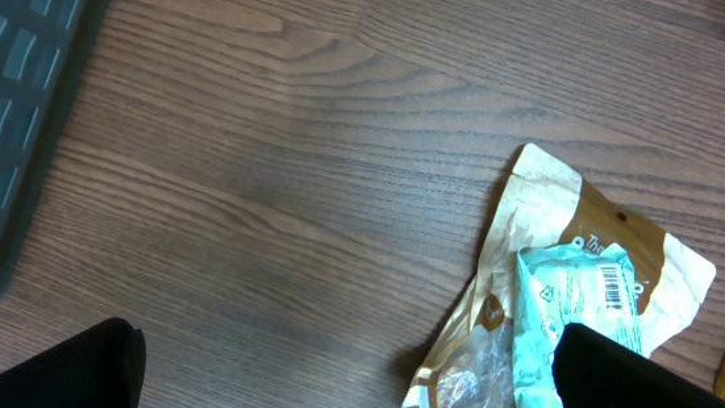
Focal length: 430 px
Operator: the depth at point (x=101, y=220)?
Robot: 28.2cm
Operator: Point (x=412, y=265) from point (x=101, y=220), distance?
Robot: 21.3cm
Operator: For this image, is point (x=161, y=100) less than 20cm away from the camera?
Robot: no
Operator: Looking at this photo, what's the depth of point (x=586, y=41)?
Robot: 29.2cm
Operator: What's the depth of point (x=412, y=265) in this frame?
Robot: 29.0cm
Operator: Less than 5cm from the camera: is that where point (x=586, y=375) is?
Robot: no
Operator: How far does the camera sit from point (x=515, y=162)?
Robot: 29.1cm
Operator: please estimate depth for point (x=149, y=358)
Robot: 28.5cm
